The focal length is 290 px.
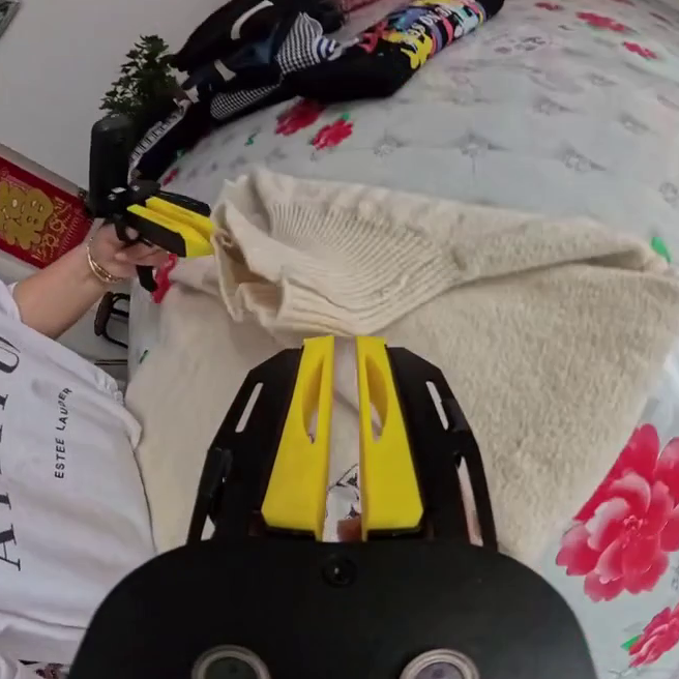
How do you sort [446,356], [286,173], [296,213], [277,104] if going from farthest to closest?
[277,104], [286,173], [296,213], [446,356]

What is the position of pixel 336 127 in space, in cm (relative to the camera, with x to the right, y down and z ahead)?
(-0.1, -37.2, 43.7)

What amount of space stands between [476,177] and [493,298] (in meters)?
0.174

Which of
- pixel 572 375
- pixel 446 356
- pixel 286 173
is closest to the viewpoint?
pixel 572 375

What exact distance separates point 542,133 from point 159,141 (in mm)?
1101

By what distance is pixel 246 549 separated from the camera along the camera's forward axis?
46mm

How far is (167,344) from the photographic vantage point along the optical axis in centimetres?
42.1

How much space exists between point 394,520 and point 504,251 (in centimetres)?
20.6

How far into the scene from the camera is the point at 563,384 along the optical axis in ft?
0.533

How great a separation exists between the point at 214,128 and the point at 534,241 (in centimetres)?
101.7

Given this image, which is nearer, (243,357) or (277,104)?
(243,357)

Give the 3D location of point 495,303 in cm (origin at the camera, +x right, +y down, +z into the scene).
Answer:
(12.0, -2.8, 20.6)

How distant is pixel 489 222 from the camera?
0.678ft

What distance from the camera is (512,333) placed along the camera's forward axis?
0.195m

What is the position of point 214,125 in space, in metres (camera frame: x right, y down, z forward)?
(-0.395, -0.694, 0.745)

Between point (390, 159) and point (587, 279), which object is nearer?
point (587, 279)

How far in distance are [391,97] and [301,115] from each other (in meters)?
0.216

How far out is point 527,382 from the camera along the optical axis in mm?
179

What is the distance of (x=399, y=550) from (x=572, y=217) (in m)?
0.316

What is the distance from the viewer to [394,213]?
25.0 cm

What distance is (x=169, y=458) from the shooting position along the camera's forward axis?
352 mm

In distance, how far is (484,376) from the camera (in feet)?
0.639
